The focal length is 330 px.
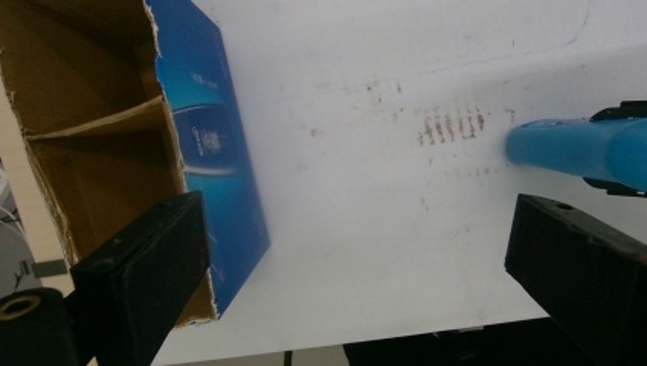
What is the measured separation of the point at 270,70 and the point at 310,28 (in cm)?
6.1

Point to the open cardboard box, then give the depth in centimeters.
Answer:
(92, 130), 22.0 centimeters

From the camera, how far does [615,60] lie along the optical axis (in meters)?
0.341

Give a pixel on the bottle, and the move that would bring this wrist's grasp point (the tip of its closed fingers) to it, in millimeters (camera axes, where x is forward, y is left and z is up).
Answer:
[580,150], offset (132, -182, 32)

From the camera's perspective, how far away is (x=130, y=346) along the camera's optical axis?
2.54 inches

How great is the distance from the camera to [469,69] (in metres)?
0.349

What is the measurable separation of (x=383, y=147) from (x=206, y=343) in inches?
12.85

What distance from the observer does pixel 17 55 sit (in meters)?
0.217

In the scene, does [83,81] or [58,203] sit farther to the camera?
[83,81]

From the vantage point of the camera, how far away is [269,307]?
402 mm

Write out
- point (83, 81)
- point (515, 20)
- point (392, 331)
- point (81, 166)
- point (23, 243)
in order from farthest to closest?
1. point (23, 243)
2. point (392, 331)
3. point (515, 20)
4. point (83, 81)
5. point (81, 166)

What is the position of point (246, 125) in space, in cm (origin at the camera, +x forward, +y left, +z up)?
(36.8, 8.6, 6.4)

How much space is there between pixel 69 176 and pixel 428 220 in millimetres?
335

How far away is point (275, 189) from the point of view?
14.89 inches

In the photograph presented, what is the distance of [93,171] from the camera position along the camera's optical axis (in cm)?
26.1

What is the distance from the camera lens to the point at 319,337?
405 mm

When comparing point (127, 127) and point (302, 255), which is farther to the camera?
point (302, 255)

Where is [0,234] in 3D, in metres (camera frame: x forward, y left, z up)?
(0.441, 0.433, -0.068)

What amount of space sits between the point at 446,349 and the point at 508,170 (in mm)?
414
